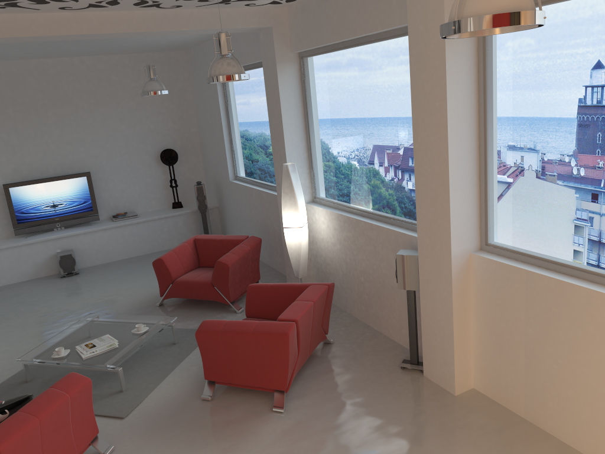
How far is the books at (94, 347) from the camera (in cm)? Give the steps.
Edge pixels: (78, 353), (116, 339)
Real size ≈ 40.4 cm
Apparent size = sqrt((116 - 78)^2 + (353 - 339)^2) = 40 px
Focal length ≈ 520 px
Depth = focal length * real size / apparent size = 520 * 40.4 / 40 = 525.2 cm
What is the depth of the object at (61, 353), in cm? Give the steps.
Edge pixels: (53, 352), (69, 352)
Real size ≈ 16.2 cm
Apparent size = 69 - 53 = 16 px
Depth = focal length * real size / apparent size = 520 * 16.2 / 16 = 526.5 cm
